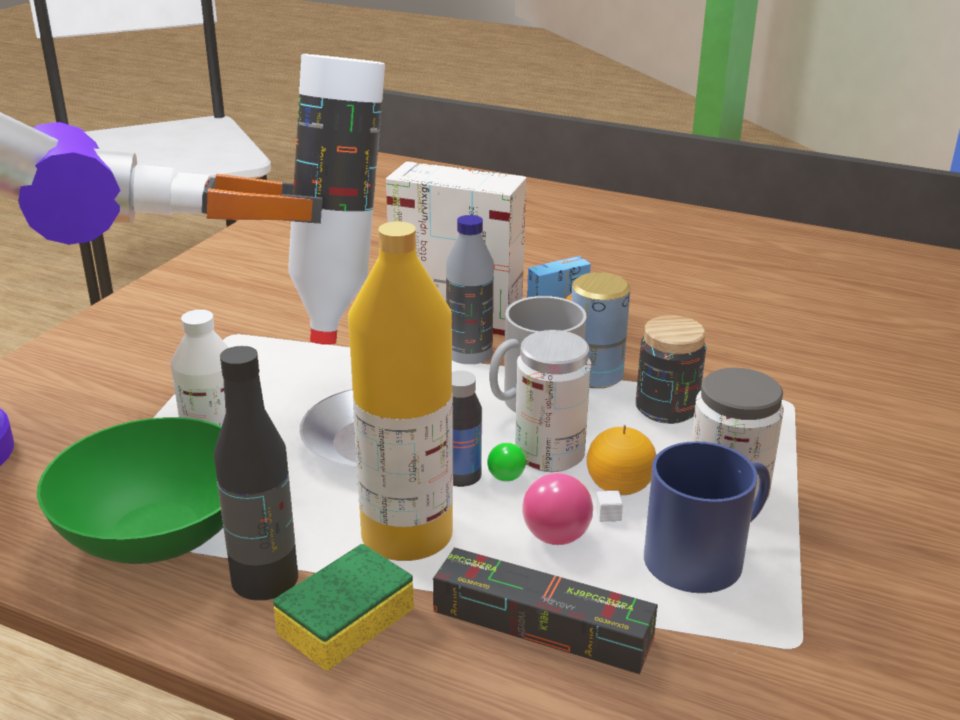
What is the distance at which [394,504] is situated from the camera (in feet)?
3.211

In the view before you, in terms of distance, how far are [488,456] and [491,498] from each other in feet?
0.142

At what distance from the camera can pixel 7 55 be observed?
16.819 feet

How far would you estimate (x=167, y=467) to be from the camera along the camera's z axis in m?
1.097

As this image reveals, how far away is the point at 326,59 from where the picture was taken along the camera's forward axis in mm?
1124

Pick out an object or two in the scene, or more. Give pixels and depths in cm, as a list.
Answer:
- cube [609,506]: 105.3 cm

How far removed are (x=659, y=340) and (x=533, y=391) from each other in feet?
0.553

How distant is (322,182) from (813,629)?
651 mm

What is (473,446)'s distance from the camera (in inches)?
42.96

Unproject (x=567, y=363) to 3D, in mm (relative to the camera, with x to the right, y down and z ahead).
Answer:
(85, 3, 1068)

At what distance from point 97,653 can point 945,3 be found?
3293 mm

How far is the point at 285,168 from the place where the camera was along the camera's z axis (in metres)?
3.827

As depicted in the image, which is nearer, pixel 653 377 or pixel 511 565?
pixel 511 565

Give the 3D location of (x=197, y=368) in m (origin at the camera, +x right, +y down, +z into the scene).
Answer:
(-0.278, 0.008, 1.082)

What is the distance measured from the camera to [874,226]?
1673mm

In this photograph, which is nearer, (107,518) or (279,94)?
(107,518)

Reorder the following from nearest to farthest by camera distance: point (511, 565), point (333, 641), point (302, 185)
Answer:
point (333, 641), point (511, 565), point (302, 185)

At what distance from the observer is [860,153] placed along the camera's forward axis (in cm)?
382.7
